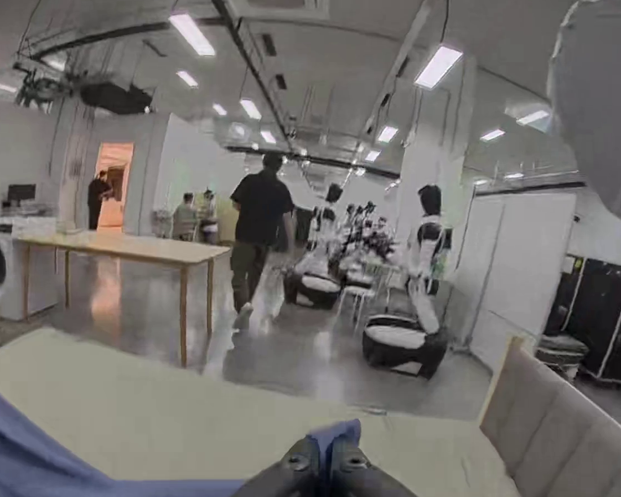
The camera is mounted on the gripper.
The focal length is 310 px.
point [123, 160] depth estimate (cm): 660
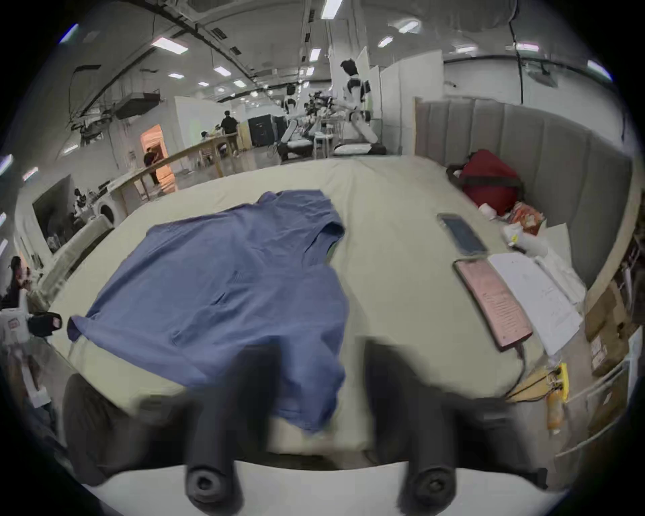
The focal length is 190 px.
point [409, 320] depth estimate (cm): 20
